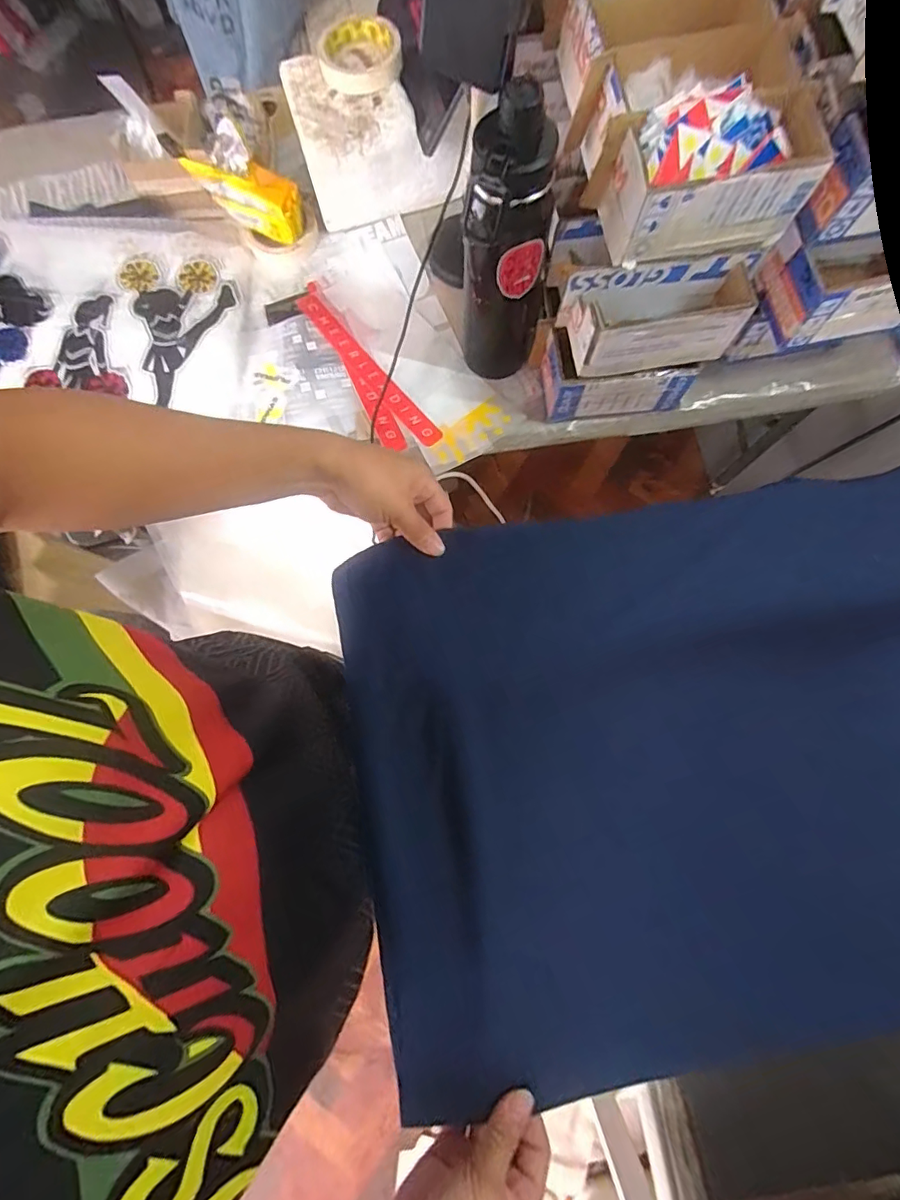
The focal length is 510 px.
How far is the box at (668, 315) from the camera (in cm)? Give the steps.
Endpoints: (555, 325), (756, 303)
True size ≈ 20.0 cm
Apparent size = √((756 − 555)² + (325 − 303)²) = 202 px
Depth = focal length × true size ÷ apparent size = 510 × 20.0 ÷ 202 = 50.5 cm
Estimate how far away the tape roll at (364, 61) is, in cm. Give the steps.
Endpoints: (317, 55), (402, 56)
True size ≈ 9.7 cm
Apparent size = √((402 − 317)² + (56 − 55)²) = 85 px
Depth = focal length × true size ÷ apparent size = 510 × 9.7 ÷ 85 = 58.2 cm
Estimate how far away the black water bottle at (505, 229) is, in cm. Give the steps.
Endpoints: (526, 75), (488, 381)
True size ≈ 30.3 cm
Apparent size = √((526 − 488)² + (381 − 75)²) = 308 px
Depth = focal length × true size ÷ apparent size = 510 × 30.3 ÷ 308 = 50.2 cm
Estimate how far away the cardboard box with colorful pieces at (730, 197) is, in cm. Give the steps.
Endpoints: (598, 209), (832, 152)
True size ≈ 20.8 cm
Apparent size = √((832 − 598)² + (209 − 152)²) = 241 px
Depth = focal length × true size ÷ apparent size = 510 × 20.8 ÷ 241 = 44.0 cm
